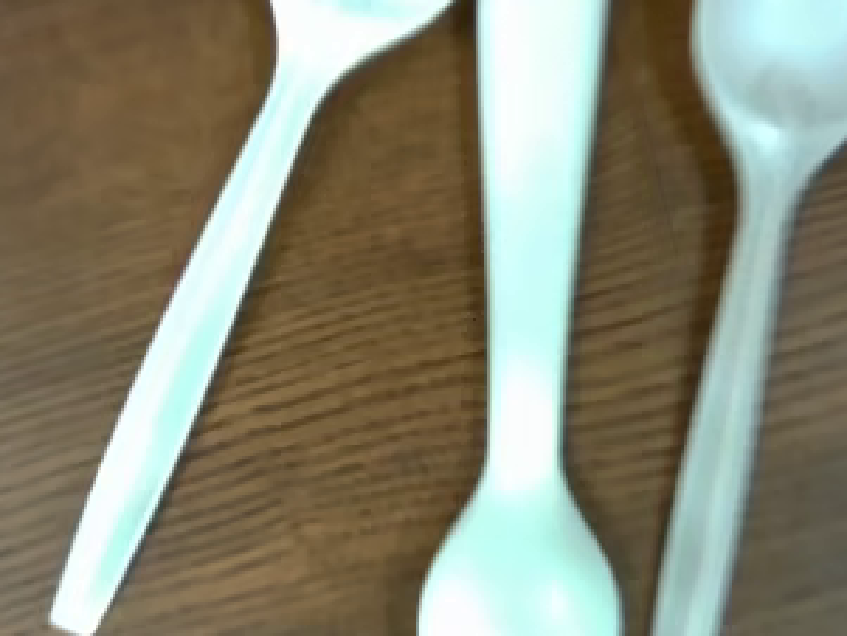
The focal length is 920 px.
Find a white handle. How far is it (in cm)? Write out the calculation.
Position in the image: (175, 370)
Endpoints: (68, 632), (301, 74)
Size in the image = √((301 - 68)² + (632 - 74)²) = 605 px
Actual size ≈ 10.2 cm
Depth = focal length × actual size / size in the image = 920 × 10.2 / 605 = 15.5 cm
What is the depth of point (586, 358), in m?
0.158
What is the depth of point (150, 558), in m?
0.155
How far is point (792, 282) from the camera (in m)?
0.160
